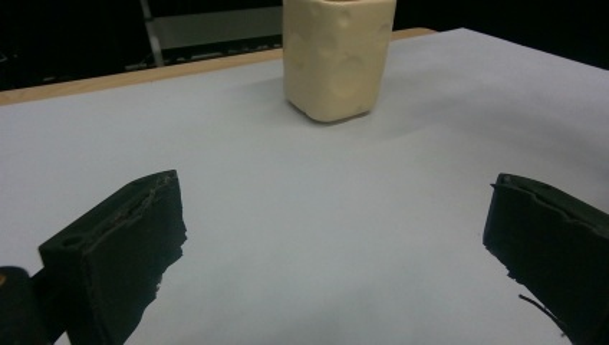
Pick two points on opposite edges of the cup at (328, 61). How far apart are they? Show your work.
Real size ≈ 9.9 cm
Opposite edges: (283, 61), (385, 61)
Size in pixels = 385 − 283 = 102 px
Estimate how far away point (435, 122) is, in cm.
32.7
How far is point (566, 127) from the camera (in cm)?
33.0
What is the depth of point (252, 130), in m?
0.302
